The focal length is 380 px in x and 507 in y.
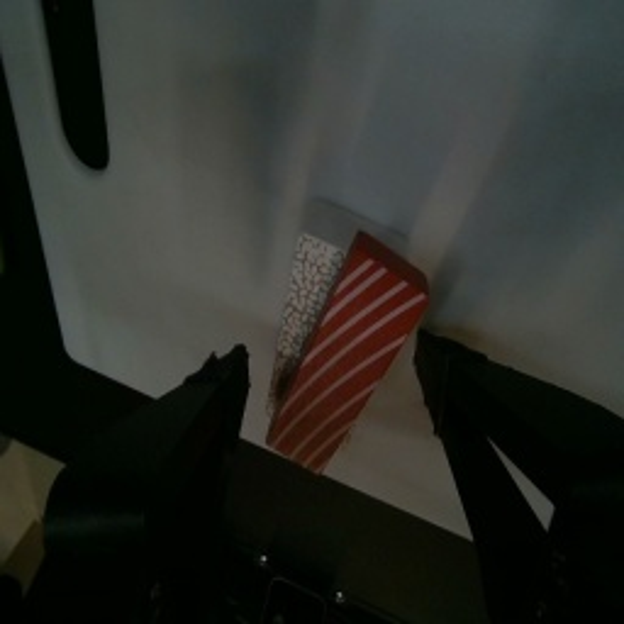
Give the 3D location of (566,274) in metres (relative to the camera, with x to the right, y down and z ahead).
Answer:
(0.092, -0.010, 0.139)

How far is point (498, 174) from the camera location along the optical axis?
13.0 cm

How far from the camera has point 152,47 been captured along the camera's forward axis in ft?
0.456

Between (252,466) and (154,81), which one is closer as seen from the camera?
(154,81)

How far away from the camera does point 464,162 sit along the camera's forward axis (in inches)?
5.16

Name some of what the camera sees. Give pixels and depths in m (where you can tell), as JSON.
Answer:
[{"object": "white cutting board", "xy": [293, 123], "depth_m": 0.139}, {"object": "salmon sushi", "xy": [361, 342]}]

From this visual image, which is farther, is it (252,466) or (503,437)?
(252,466)

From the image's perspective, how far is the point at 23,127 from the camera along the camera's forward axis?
0.167m

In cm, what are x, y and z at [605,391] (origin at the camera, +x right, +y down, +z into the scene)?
(11.9, 2.5, 15.5)

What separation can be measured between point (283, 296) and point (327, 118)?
0.207 ft

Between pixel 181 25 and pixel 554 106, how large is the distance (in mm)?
125

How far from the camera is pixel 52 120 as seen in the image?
162 millimetres

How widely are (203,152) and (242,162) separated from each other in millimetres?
17

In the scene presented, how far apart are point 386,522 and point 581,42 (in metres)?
0.200

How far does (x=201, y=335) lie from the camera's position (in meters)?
0.198

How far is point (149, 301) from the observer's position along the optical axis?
0.642 ft

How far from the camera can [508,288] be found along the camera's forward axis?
147 millimetres
